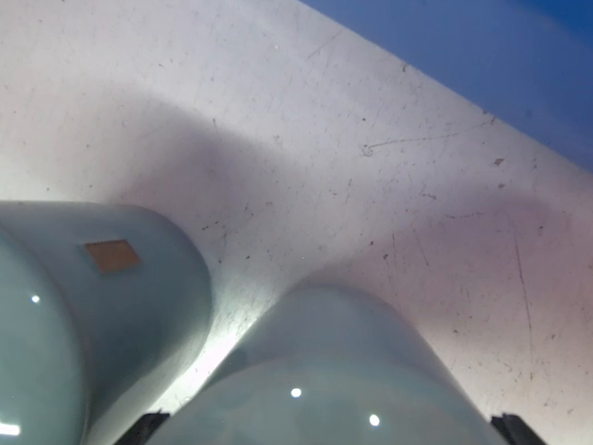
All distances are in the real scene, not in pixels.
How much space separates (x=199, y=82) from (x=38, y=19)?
7.5cm

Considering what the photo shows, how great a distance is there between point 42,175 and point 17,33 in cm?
5.9

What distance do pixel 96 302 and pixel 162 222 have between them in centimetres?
6.5

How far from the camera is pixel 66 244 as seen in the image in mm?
103

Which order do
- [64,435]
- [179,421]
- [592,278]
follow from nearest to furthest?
[179,421], [64,435], [592,278]

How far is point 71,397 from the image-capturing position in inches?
3.46

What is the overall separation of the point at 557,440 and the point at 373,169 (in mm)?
134

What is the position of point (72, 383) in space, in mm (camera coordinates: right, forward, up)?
(-48, 88, -33)

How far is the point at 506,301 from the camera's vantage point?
15.0 cm

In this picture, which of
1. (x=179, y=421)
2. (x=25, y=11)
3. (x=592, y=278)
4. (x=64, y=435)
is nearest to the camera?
(x=179, y=421)

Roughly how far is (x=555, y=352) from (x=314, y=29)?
16.4cm

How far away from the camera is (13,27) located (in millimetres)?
179

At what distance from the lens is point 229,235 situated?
0.548ft

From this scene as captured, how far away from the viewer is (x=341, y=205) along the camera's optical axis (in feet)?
0.523

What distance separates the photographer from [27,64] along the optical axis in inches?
7.03

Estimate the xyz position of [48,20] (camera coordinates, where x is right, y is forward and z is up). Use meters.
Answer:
(-0.106, 0.176, 0.082)

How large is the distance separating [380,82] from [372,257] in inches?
2.73

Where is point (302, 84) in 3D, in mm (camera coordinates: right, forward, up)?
(3, 160, 55)

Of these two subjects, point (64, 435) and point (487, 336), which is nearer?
point (64, 435)

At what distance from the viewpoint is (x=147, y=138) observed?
17.1 centimetres

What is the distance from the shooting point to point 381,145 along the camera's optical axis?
0.156 meters

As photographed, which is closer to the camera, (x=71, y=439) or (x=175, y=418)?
(x=175, y=418)

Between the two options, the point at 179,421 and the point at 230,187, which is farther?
the point at 230,187
